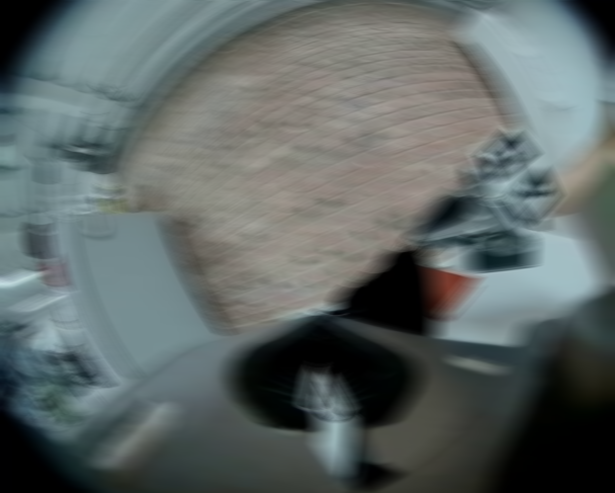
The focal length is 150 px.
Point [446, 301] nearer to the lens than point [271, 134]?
Yes.
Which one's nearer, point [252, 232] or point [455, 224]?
Point [455, 224].
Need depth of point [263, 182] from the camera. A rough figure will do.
59 cm.
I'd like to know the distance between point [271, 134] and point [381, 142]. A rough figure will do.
45 cm.
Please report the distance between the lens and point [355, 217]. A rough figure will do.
57 cm.
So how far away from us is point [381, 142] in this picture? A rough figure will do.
49 cm.
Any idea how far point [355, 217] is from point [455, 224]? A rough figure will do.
43 cm.
